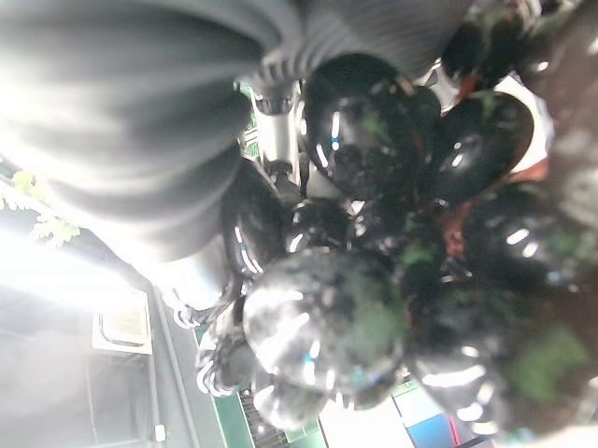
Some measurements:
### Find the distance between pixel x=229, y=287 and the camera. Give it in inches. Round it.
4 inches

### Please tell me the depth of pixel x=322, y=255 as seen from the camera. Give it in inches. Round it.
3 inches

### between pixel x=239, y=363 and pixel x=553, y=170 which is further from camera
pixel x=239, y=363

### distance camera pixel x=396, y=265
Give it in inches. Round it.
3 inches

